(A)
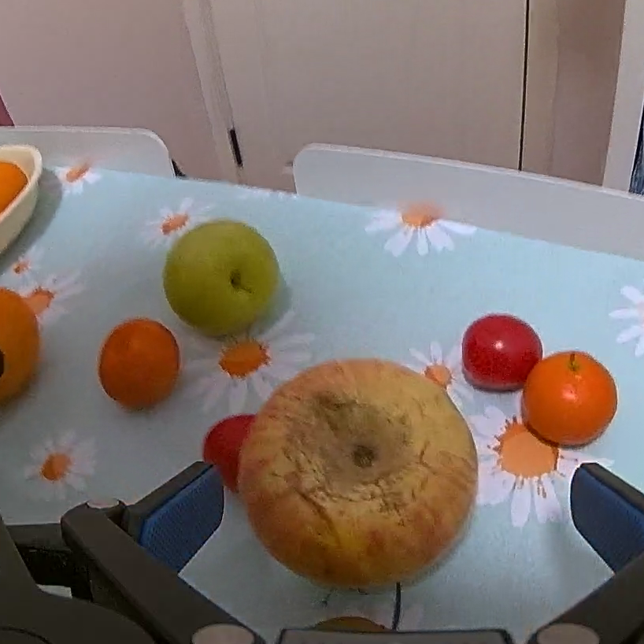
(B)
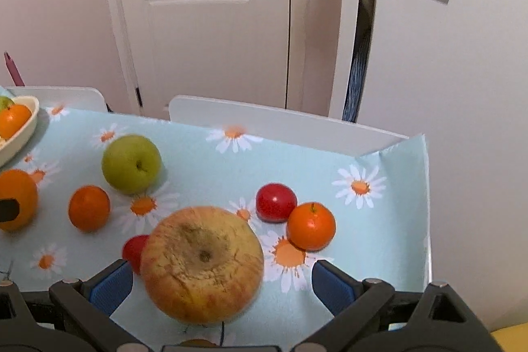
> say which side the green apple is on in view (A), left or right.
left
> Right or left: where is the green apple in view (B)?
left
